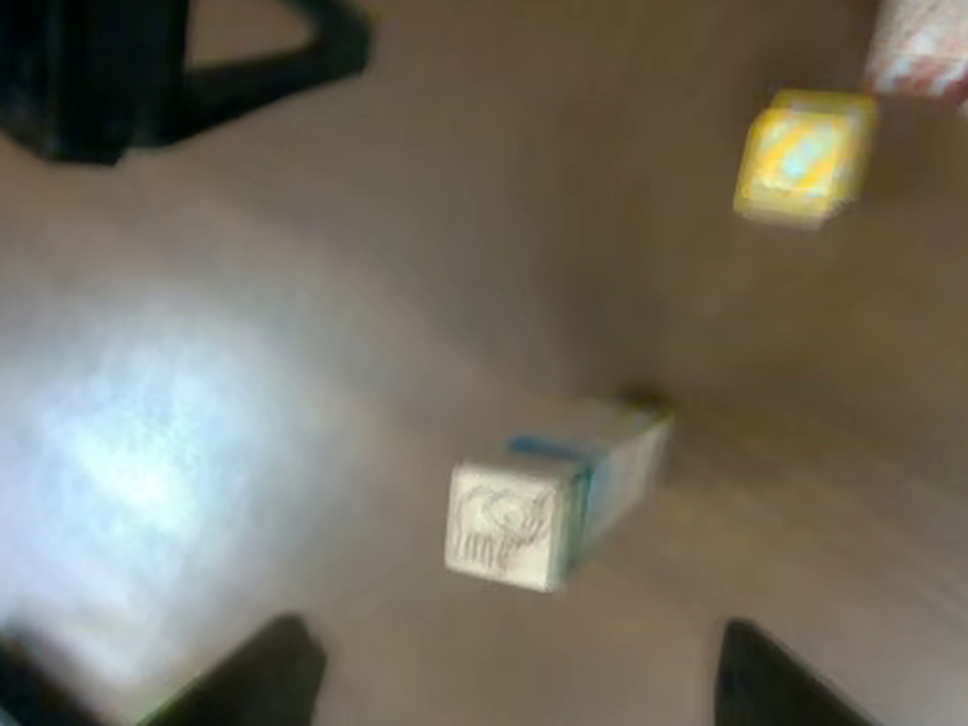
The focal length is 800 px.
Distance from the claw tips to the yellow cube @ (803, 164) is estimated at 0.21 metres.
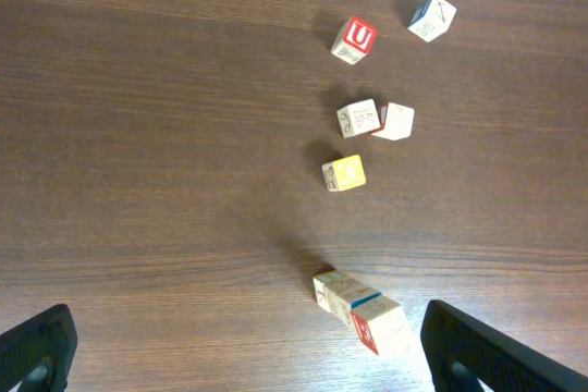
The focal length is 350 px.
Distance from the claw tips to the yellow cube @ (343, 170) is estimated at 0.28 metres.
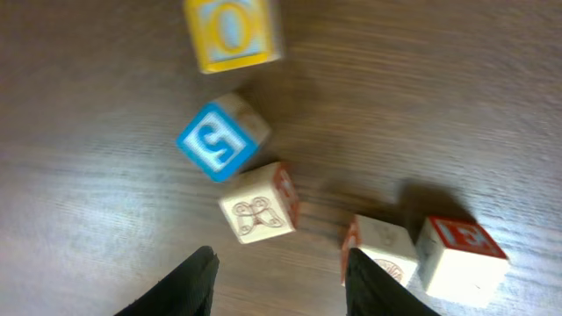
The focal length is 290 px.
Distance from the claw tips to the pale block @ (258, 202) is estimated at 0.05 metres.
